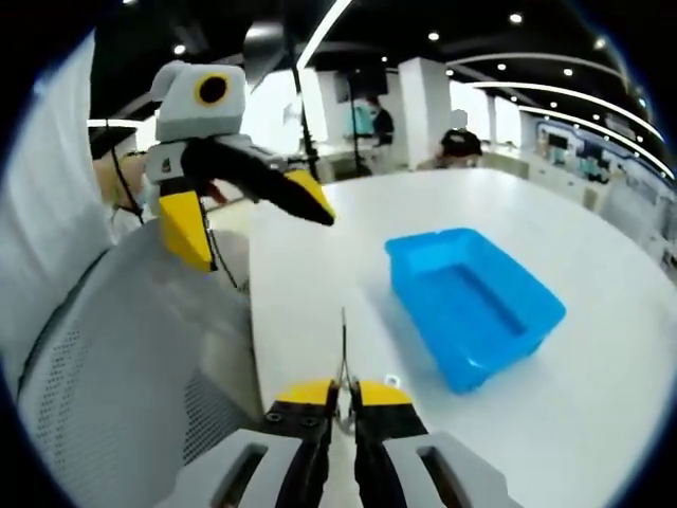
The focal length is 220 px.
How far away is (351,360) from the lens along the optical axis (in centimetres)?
18.6

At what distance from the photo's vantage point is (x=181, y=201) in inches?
3.83

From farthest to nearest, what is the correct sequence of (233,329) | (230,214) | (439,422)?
(230,214) → (233,329) → (439,422)

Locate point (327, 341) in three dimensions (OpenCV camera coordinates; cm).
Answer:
(-1.4, 6.8, 20.7)

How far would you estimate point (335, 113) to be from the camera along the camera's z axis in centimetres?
334.0

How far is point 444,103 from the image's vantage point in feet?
8.934

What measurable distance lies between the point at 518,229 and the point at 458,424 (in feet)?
1.350

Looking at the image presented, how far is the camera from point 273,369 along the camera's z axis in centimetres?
18.4

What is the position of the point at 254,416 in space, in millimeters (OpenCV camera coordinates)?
(-81, 135, 163)

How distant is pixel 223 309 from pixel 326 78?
173.12 inches

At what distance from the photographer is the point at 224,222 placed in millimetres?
2969

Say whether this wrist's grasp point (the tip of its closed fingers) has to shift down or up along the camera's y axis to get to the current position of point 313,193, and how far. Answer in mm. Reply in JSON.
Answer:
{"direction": "up", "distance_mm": 114}

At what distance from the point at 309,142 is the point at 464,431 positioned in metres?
1.029

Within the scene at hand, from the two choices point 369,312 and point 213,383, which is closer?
point 213,383

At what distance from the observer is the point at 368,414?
7.3cm

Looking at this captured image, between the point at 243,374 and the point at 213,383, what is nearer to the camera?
the point at 213,383

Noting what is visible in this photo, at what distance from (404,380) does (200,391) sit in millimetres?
181

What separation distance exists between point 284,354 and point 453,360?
15.0cm

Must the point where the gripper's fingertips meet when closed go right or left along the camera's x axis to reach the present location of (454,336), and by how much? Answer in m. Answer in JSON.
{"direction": "right", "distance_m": 0.072}

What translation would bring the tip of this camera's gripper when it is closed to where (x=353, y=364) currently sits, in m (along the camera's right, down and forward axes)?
(0.006, 0.020, 0.057)

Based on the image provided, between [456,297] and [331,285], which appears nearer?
[456,297]

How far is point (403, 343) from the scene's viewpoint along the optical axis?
0.637ft

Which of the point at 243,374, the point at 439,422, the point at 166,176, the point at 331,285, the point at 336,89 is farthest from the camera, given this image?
the point at 336,89

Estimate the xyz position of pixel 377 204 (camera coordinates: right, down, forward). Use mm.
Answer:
(82, -153, 504)

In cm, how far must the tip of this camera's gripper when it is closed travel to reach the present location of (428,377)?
8.1

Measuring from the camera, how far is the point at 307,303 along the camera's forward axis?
0.838 ft

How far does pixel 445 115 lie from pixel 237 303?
13.847ft
